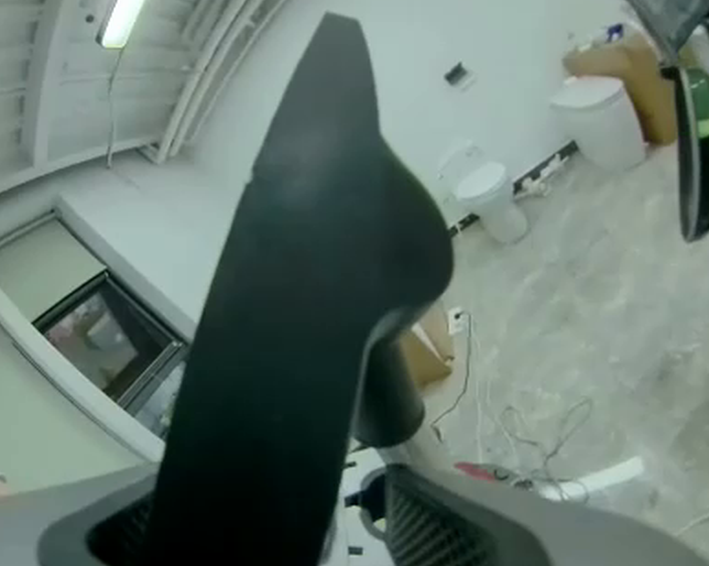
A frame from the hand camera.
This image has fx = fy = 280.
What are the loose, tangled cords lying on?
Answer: The grey floor.
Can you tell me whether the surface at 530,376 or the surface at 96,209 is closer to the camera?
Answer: The surface at 530,376.
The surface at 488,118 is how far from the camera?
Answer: About 203 centimeters.
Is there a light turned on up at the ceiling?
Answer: Yes, there is.
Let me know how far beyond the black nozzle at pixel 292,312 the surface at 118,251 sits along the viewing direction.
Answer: About 135 centimeters.
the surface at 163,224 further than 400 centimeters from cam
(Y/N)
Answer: N.
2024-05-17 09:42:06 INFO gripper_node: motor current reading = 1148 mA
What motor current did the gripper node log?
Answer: 1148 mA
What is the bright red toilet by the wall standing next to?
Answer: The toilet by the wall is white, not red, and it stands next to a dark strip along the base of the wall.
